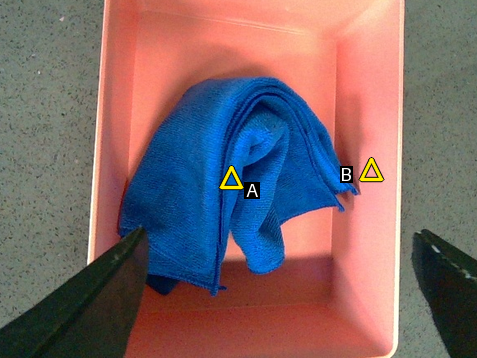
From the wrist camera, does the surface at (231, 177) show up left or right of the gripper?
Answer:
left
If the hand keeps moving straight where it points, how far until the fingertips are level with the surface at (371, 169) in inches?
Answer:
7.6 in
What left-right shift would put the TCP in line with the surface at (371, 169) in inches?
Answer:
right: 4.3 in
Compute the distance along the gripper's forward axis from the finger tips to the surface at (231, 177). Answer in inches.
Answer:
6.0 in
